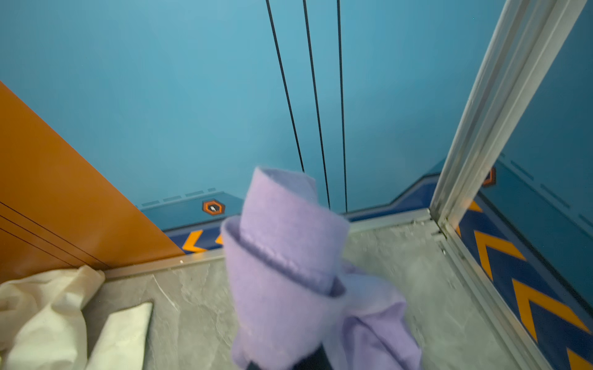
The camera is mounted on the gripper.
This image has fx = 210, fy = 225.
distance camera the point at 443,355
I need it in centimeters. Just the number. 28.2
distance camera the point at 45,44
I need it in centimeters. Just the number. 22.2
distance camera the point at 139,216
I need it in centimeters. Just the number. 40.8
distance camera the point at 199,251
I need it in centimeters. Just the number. 50.5
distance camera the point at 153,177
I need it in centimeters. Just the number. 34.9
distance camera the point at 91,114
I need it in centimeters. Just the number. 27.4
